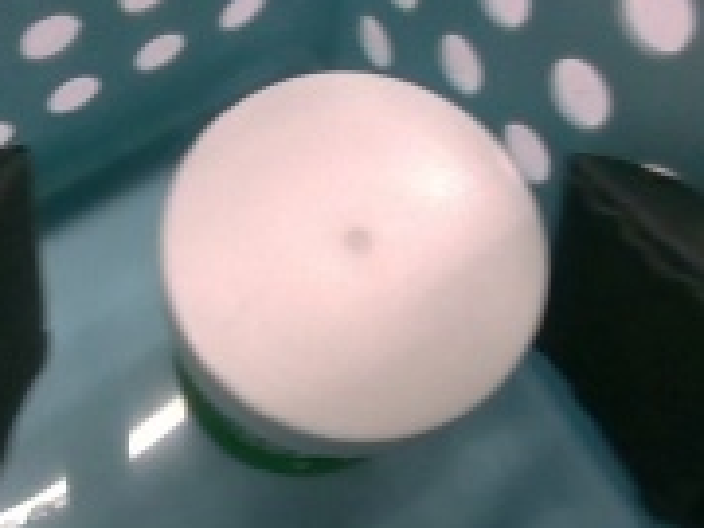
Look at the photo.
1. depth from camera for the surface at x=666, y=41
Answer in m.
0.087
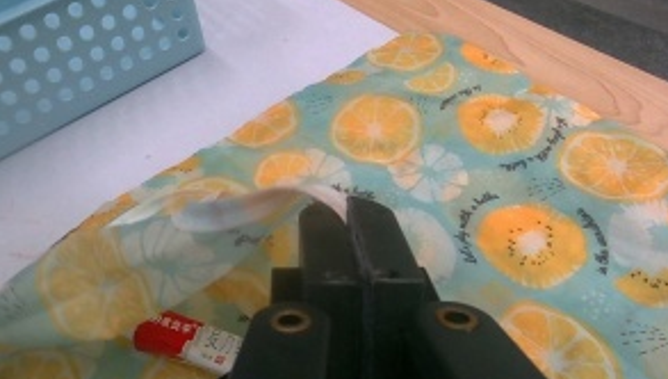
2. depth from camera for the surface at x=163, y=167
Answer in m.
0.292
